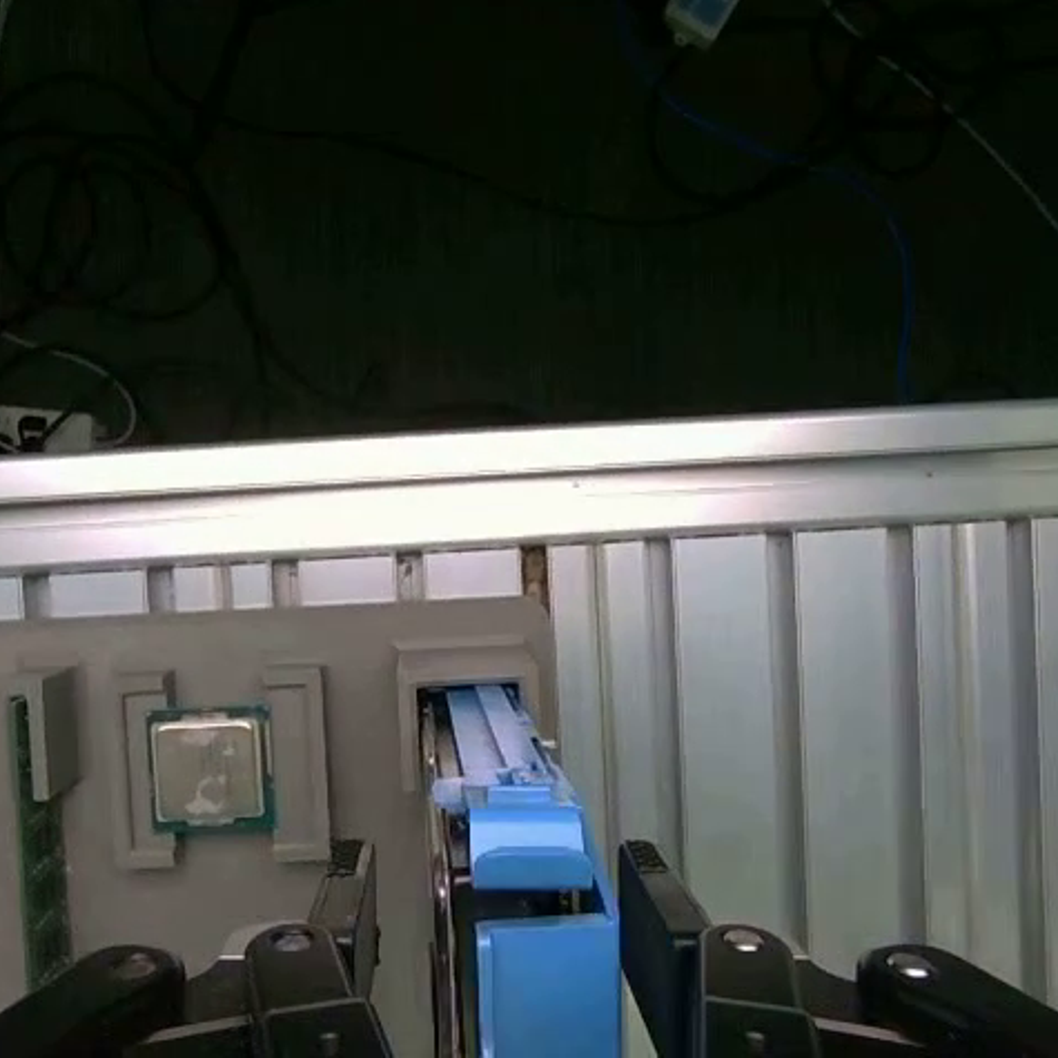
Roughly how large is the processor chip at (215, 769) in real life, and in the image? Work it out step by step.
Actual size ≈ 3.5 cm
Edge pixels: (153, 773), (269, 766)
Size in pixels = sqrt((269 - 153)^2 + (773 - 766)^2) = 116 px
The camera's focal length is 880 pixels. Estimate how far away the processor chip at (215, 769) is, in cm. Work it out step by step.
Distance = focal length * actual size / size in pixels = 880 * 3.5 / 116 = 26.6 cm
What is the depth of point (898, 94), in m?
1.117
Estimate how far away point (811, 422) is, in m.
0.283
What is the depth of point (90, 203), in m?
1.102
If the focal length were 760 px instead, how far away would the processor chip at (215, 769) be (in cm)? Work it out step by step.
Distance = focal length * actual size / size in pixels = 760 * 3.5 / 116 = 22.9 cm
